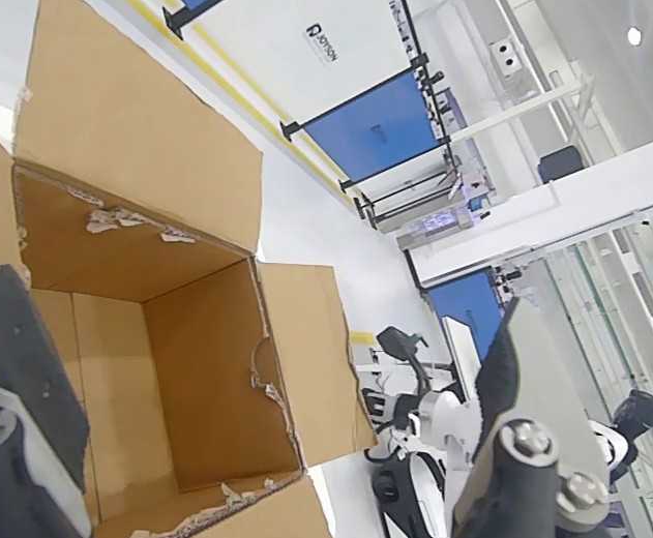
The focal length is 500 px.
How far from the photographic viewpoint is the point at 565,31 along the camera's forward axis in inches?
280.58

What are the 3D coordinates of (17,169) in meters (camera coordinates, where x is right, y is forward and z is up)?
(-0.184, 0.274, 0.060)

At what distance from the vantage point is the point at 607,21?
6950mm

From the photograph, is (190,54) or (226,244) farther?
(190,54)

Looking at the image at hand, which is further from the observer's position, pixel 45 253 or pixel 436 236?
pixel 436 236

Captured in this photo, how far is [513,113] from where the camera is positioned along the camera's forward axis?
6682 millimetres

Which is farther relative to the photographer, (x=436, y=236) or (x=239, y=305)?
(x=436, y=236)

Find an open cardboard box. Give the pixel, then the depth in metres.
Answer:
(175, 377), 0.552 metres

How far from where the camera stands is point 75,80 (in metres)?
0.310

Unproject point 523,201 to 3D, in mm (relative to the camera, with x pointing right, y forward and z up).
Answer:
(2375, 6312, 823)

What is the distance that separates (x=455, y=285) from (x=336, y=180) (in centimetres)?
296.4

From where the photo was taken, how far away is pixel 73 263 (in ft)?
1.363

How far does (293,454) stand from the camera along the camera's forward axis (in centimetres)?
49.2

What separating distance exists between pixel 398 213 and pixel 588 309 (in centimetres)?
369.0

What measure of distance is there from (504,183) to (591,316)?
8.020 ft

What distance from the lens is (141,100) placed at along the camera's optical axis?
373 millimetres

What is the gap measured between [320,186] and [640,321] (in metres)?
5.527

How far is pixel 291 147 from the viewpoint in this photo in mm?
3849
